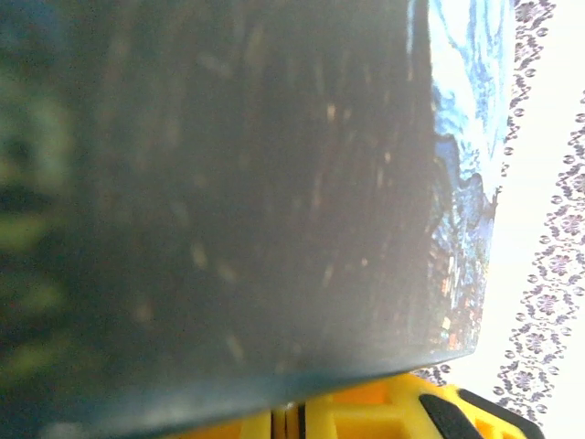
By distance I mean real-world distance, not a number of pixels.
distance from the point at x=572, y=344 to the point at x=525, y=165 is roughly 26.2 cm
From the viewpoint of this photo, the point at x=558, y=347 is 50.8 cm away.
The point at x=557, y=368 lies at roughly 50.8 cm from the camera.
distance from the point at x=536, y=64 to the point at x=557, y=368 is roughly 44.5 cm
The distance from the camera to the point at x=525, y=165 is 53.5 cm.
